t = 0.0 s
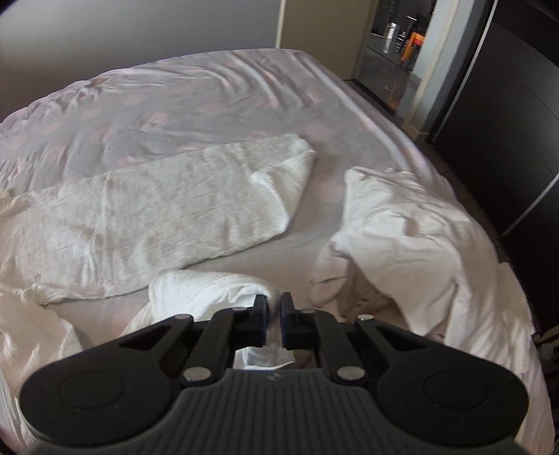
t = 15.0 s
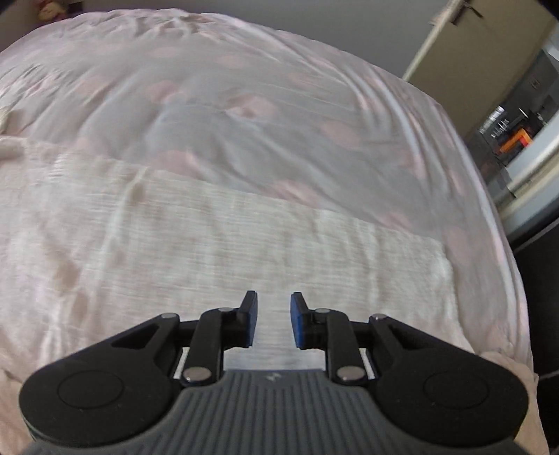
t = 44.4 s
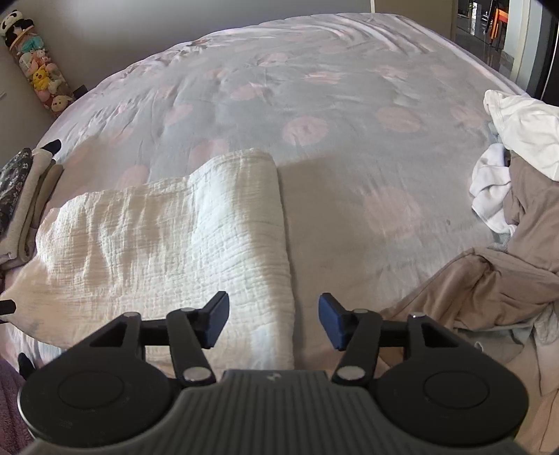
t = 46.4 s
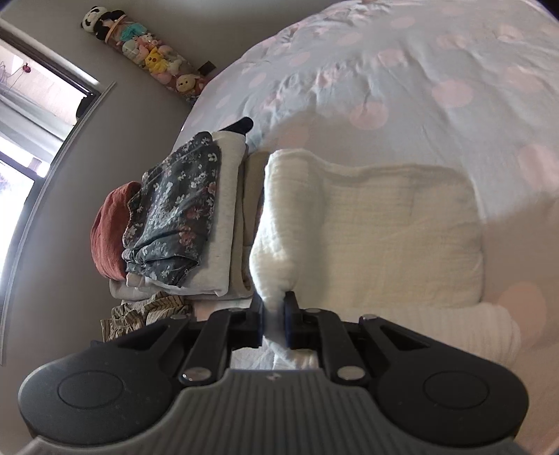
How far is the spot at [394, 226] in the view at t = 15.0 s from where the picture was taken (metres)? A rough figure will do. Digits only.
0.32
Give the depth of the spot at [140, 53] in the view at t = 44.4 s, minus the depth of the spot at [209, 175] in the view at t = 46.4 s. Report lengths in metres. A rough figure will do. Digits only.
0.98
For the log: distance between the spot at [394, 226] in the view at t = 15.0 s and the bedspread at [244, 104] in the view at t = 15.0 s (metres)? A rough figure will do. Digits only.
0.28
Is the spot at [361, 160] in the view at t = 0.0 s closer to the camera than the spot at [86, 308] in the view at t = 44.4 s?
No.
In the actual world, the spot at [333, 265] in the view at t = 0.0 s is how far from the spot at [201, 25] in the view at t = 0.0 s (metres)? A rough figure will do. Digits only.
1.75
